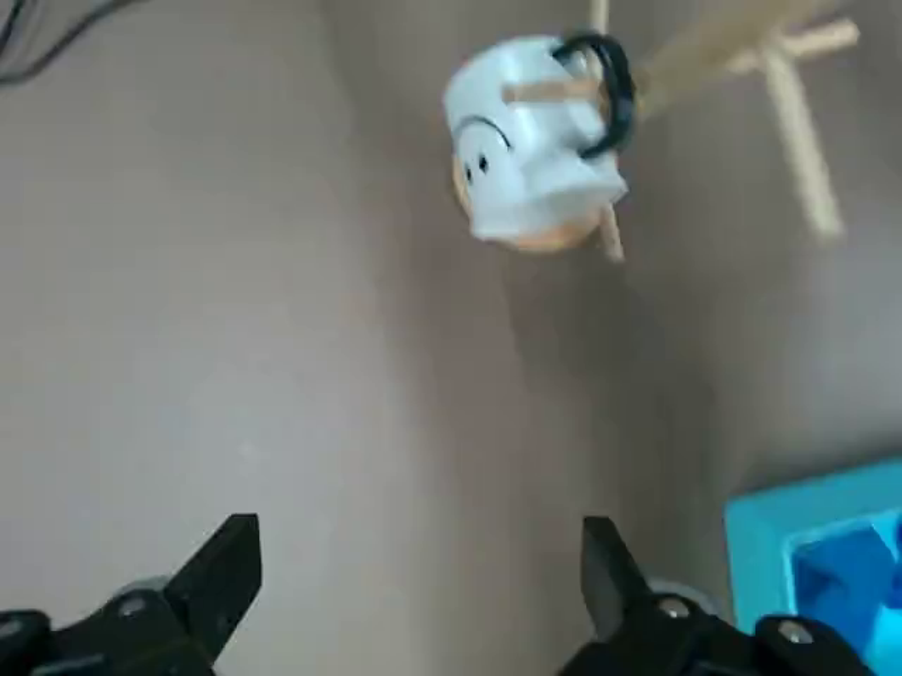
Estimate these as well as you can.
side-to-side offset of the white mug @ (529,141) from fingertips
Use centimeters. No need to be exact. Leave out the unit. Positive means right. +5
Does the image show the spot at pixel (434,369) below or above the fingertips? above
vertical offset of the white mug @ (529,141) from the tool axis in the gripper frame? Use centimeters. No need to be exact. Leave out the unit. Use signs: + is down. -14
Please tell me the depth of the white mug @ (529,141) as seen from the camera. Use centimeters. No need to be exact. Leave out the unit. 29
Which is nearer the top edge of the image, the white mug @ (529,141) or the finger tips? the white mug @ (529,141)
